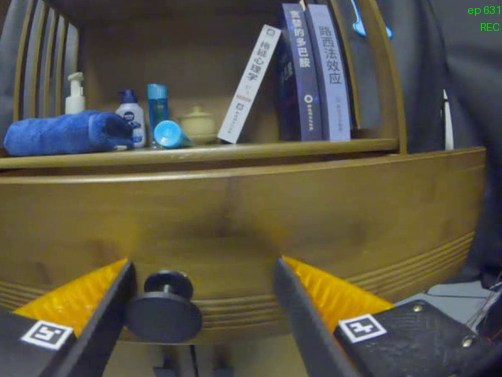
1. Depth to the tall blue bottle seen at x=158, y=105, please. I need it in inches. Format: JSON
{"estimate_in": 19.4}
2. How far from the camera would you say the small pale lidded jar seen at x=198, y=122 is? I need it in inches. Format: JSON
{"estimate_in": 19.4}
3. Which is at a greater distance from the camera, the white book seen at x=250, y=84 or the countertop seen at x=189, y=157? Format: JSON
{"estimate": "white book"}
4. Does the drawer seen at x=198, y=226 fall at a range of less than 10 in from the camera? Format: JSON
{"estimate": true}
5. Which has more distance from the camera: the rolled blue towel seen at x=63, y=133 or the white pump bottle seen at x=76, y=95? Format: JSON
{"estimate": "white pump bottle"}
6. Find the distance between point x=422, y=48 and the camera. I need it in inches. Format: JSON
{"estimate_in": 28.9}
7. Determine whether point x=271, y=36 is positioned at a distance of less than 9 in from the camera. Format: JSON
{"estimate": false}
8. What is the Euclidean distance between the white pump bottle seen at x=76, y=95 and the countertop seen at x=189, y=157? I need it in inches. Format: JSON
{"estimate_in": 15.1}
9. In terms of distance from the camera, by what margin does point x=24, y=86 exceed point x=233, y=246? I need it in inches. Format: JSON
{"estimate_in": 5.9}
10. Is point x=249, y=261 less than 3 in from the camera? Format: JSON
{"estimate": false}
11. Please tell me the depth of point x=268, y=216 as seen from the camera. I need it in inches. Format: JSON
{"estimate_in": 6.1}
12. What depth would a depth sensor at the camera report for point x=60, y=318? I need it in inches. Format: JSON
{"estimate_in": 3.0}
